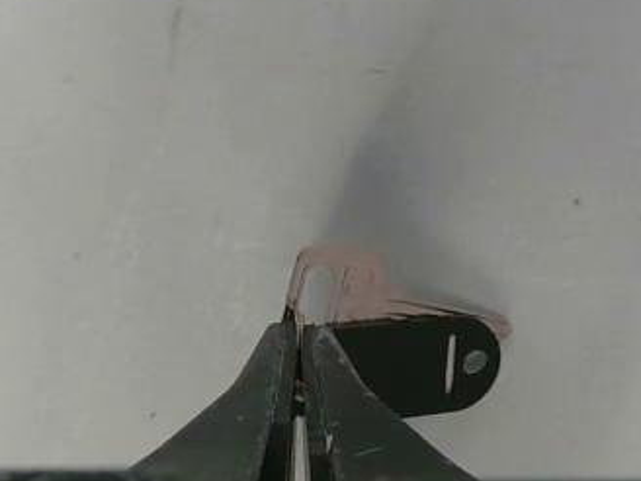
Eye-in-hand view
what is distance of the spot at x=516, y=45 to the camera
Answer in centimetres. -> Maybe 16.7 centimetres.
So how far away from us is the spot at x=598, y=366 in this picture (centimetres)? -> The depth is 17.4 centimetres.
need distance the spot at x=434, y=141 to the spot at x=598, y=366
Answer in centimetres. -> I get 6.3 centimetres.
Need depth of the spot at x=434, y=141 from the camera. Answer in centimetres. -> I'd estimate 17.1 centimetres.
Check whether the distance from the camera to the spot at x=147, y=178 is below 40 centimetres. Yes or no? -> yes
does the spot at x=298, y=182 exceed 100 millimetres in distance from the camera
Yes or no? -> yes
